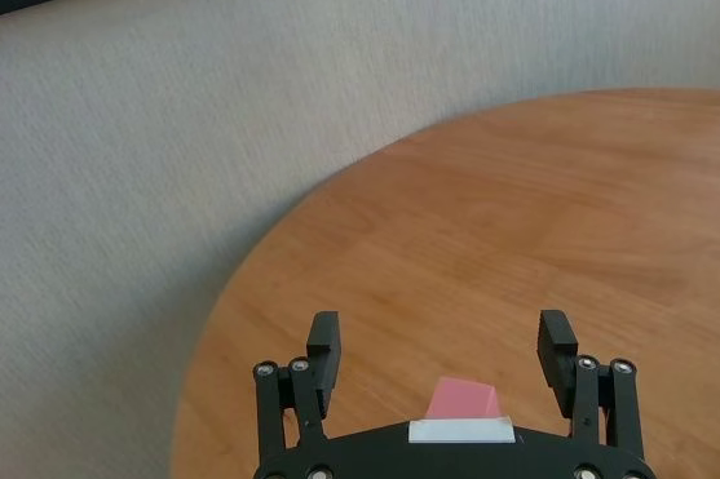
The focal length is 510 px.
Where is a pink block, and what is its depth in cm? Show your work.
Pixel: (463, 399)
Edge pixels: (432, 397), (497, 397)
Size in the image = 497 - 432 = 65 px
Physical size: about 3.3 cm
Distance from the camera = focal length * physical size / size in the image = 510 * 3.3 / 65 = 25.9 cm
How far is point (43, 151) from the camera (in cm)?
40.4
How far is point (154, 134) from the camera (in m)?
0.45
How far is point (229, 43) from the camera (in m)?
0.45
